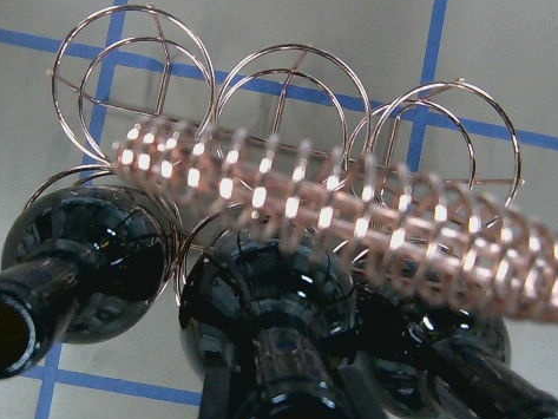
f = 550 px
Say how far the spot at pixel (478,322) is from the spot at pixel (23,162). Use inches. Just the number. 12.6
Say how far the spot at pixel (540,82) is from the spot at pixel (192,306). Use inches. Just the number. 13.8
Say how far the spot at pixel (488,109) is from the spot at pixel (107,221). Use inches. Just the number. 12.3
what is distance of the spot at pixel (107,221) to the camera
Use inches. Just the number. 9.2
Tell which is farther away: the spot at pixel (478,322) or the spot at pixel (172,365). spot at pixel (172,365)
